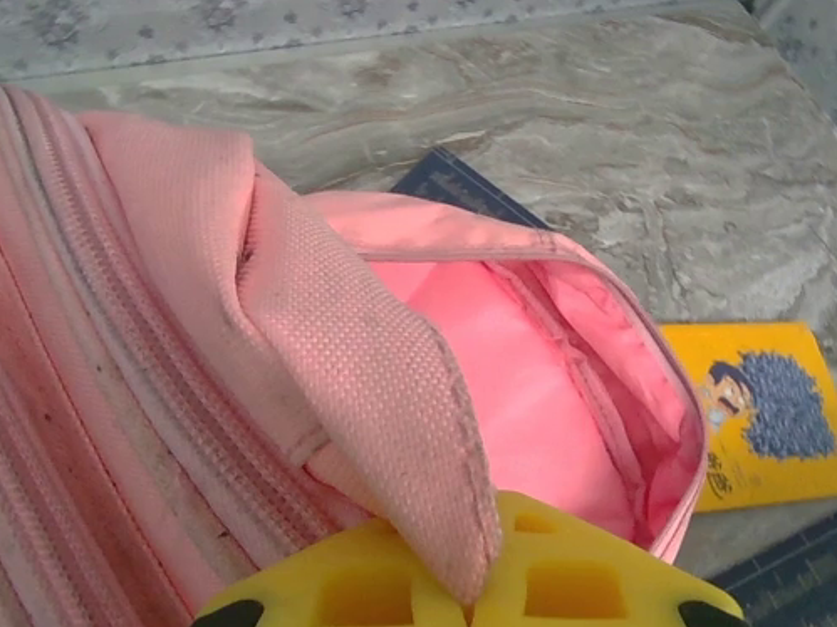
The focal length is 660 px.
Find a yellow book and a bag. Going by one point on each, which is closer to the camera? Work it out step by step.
Yellow book: at (780, 436), depth ~ 49.9 cm
Bag: at (188, 364), depth ~ 9.4 cm
Comparison: 9.4 < 49.9
Answer: bag
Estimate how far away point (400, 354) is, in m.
0.077
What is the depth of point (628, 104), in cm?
65.0
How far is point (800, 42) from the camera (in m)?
0.817
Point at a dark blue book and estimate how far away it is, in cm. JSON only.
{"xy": [832, 602], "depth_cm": 45.4}
